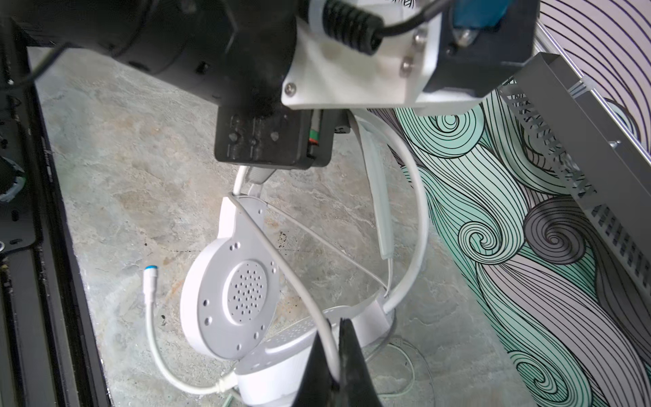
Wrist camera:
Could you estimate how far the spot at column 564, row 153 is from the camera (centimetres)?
32.0 cm

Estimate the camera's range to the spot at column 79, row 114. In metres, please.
0.399 m

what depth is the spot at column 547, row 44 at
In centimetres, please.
39.4 cm

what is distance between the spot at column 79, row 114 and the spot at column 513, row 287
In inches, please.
38.0 in

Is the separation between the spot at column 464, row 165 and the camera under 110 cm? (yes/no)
yes

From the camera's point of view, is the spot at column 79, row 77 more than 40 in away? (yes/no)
no

